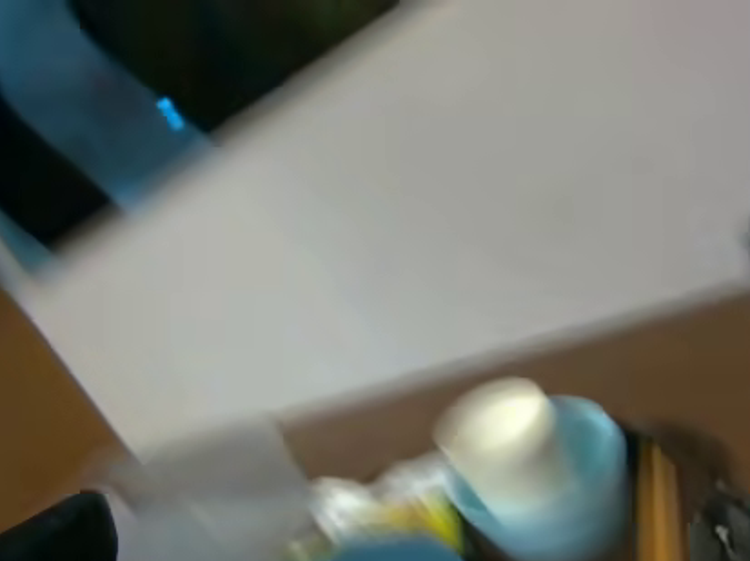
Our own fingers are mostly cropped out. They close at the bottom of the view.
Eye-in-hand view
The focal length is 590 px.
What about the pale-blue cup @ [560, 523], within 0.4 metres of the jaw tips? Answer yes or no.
Yes
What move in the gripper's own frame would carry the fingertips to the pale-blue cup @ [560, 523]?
Right 0.099 metres, down 0.185 metres, forward 0.201 metres
